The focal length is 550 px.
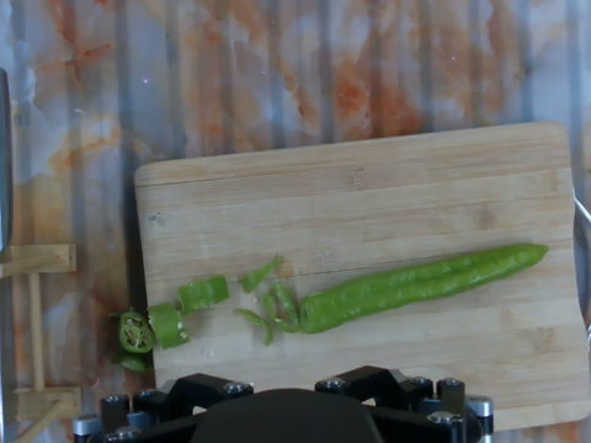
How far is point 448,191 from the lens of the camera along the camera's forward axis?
0.434m

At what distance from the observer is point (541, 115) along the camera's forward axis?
454 millimetres

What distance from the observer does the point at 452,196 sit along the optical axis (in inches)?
17.09

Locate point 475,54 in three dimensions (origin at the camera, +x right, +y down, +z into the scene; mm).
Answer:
(145, -134, 453)

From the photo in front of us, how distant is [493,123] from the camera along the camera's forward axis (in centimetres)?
45.3

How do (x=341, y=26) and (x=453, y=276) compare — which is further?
(x=341, y=26)

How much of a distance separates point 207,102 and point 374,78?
13.6 cm

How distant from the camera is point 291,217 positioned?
431mm

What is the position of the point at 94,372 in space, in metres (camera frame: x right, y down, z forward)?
(-0.161, 0.121, 0.443)

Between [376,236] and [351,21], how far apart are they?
0.174m

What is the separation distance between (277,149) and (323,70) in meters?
0.073

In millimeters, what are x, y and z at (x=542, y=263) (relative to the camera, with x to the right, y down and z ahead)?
(191, 33, 434)

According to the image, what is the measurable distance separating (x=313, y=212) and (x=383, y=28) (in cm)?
15.9

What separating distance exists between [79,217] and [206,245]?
0.349 ft

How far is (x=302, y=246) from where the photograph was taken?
0.431 meters

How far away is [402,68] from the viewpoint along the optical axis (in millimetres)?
451

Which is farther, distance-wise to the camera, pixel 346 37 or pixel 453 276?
pixel 346 37

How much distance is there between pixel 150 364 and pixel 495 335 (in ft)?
0.887

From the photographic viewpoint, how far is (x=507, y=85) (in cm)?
45.4

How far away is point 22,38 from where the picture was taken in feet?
1.448
